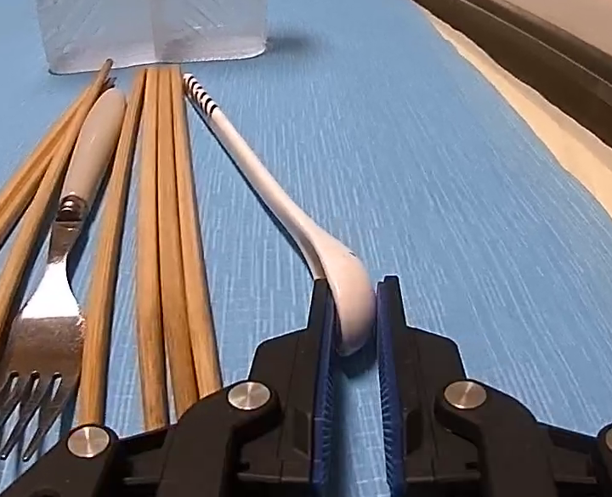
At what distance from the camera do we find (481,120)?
224mm

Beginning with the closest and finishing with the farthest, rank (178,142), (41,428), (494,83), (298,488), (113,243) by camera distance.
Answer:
(298,488)
(41,428)
(113,243)
(178,142)
(494,83)

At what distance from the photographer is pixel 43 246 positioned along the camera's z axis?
0.506 feet

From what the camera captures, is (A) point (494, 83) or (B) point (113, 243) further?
(A) point (494, 83)

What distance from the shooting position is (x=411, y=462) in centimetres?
7.3

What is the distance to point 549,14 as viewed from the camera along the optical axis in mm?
299

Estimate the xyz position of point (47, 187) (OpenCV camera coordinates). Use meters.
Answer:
(-0.094, -0.019, 0.171)

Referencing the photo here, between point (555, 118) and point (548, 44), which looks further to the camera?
point (548, 44)

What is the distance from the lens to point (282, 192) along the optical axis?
165 millimetres

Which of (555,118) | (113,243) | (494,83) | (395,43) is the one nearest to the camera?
(113,243)

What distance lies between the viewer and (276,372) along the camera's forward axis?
0.310ft

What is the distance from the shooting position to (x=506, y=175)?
18.8 centimetres

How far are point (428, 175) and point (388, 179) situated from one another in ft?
0.05

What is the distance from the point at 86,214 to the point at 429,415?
0.13m

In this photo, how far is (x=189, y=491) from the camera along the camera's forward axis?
65 millimetres

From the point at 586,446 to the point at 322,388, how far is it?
46 mm

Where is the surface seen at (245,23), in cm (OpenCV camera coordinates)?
(-3.7, -12.8, 27.9)

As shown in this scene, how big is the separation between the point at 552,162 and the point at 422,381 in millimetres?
144

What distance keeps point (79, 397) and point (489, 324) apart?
0.10 meters

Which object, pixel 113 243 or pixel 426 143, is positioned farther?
pixel 426 143

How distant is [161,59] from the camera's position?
0.928ft

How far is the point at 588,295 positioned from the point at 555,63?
253 mm

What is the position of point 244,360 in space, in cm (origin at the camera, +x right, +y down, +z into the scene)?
(-1.5, 2.7, 12.5)
